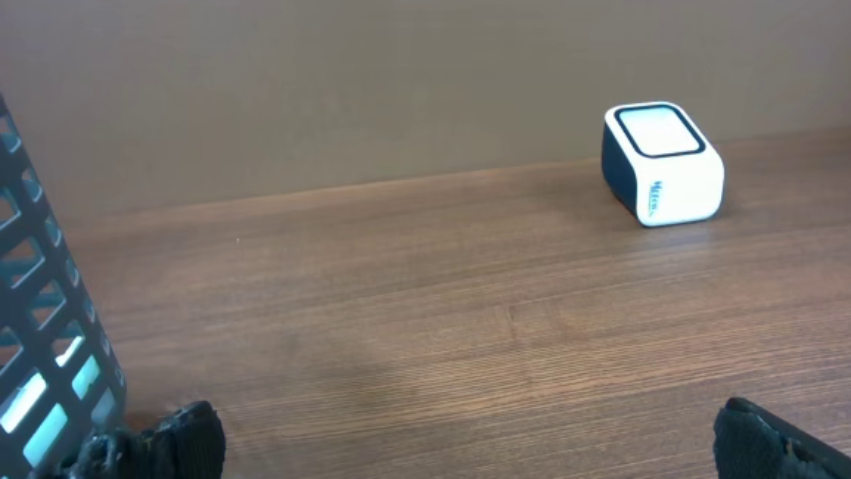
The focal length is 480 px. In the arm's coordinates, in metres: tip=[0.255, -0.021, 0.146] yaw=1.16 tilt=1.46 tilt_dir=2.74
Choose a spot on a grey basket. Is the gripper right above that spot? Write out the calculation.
Grey basket: at (62, 383)
Where the gripper would land: below the image
Error right in the image ~ -0.190 m
Error up in the image ~ 0.086 m
Image right, in the arm's axes = (cos(yaw), sin(yaw)) = (cos(1.16), sin(1.16)) = (0.399, 0.917)
Image up, in the arm's axes = (-sin(yaw), cos(yaw)) = (-0.917, 0.399)
Move = error right * image right + error up * image up = -0.190 * (0.399, 0.917) + 0.086 * (-0.917, 0.399) = (-0.155, -0.140) m
New position = tip + move = (0.255, -0.021) + (-0.155, -0.140) = (0.100, -0.161) m
Length of the move = sqrt((-0.155)**2 + (-0.140)**2) = 0.209 m
Lined up (within 0.02 m)? 0.209 >= 0.02, so no
